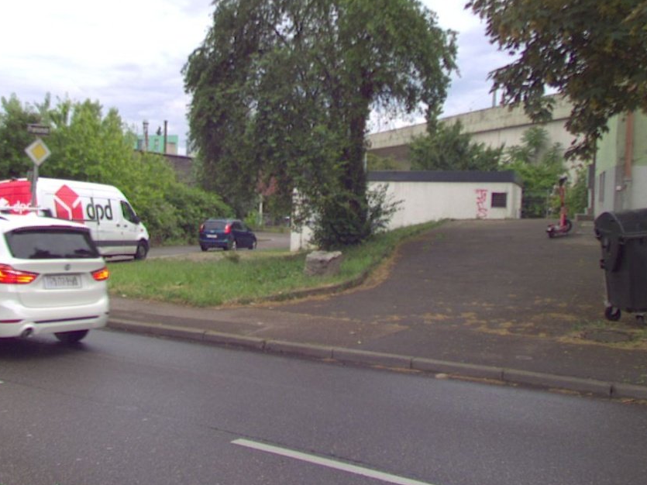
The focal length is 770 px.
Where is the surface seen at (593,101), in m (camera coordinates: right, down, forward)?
(3.02, -1.55, 9.07)

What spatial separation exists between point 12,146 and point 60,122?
8.54 feet

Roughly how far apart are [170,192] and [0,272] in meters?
39.7

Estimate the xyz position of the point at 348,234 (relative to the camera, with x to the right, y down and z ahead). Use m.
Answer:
(0.52, -0.18, 18.00)

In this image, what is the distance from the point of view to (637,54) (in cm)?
852

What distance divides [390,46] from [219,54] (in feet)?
13.3

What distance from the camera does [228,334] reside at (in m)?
10.2

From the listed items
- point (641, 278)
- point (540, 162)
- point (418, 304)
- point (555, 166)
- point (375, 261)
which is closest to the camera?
point (641, 278)

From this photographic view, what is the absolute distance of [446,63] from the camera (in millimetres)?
16324

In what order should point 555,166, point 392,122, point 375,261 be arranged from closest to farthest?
point 375,261 → point 392,122 → point 555,166

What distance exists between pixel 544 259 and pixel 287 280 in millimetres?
4706

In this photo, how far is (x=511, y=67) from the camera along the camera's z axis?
351 inches

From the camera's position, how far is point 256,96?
53.9ft

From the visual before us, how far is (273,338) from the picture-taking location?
9.86 m

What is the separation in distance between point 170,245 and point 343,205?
27.6 meters

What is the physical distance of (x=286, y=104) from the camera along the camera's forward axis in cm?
1548

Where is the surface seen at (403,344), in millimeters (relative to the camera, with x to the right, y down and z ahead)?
(920, 1168, 9389)

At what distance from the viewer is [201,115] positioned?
16975mm

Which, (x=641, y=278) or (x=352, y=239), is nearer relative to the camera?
(x=641, y=278)

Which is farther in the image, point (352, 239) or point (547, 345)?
point (352, 239)

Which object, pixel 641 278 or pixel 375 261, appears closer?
pixel 641 278

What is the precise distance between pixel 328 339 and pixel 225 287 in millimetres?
4323

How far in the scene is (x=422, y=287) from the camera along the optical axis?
13273 millimetres
